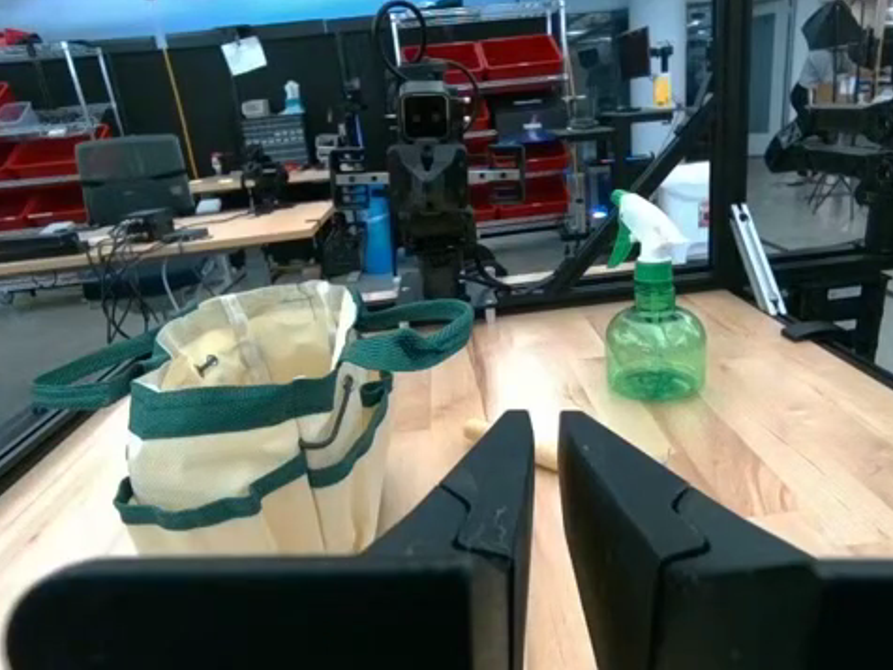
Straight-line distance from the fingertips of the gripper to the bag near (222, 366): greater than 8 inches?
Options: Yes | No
Yes
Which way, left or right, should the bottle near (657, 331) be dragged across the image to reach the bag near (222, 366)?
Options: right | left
left
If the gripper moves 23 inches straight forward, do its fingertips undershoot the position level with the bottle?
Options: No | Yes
No
